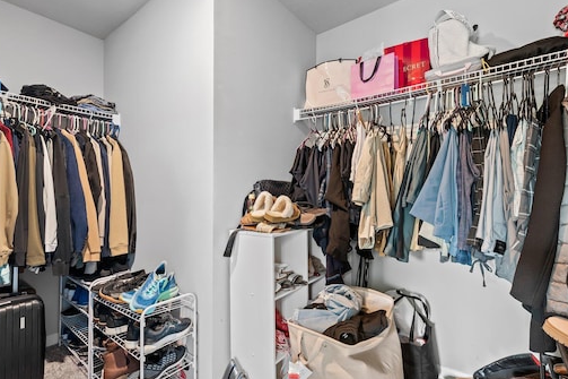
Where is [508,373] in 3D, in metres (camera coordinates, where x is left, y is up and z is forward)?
(-1.17, -0.96, 1.60)

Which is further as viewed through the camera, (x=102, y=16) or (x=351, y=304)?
(x=102, y=16)

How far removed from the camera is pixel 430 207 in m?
1.52

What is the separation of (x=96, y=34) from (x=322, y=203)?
2.32m

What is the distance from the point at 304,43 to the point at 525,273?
201cm

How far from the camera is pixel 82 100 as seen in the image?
2.07 meters

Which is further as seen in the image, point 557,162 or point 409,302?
point 409,302

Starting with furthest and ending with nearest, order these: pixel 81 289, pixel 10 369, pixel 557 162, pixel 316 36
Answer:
pixel 316 36, pixel 81 289, pixel 10 369, pixel 557 162

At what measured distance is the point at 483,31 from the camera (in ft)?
5.81

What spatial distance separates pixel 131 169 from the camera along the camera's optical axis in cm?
210

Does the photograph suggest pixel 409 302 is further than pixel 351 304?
Yes

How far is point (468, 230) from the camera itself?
1.43 m

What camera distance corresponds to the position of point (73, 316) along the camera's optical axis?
211 cm

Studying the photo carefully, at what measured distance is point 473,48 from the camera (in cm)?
156

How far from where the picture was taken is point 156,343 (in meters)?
1.48

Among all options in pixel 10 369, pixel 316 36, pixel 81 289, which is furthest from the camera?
pixel 316 36

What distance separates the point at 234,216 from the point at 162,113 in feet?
2.79

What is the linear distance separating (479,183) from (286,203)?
0.93 m

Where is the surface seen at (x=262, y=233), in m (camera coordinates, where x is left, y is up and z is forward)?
(0.12, -0.23, 1.53)

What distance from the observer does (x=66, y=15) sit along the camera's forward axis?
213cm

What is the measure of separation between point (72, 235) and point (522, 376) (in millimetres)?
2577

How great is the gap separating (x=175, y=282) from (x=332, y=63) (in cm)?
175

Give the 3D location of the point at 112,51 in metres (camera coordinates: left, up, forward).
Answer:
(1.41, 1.13, 2.36)
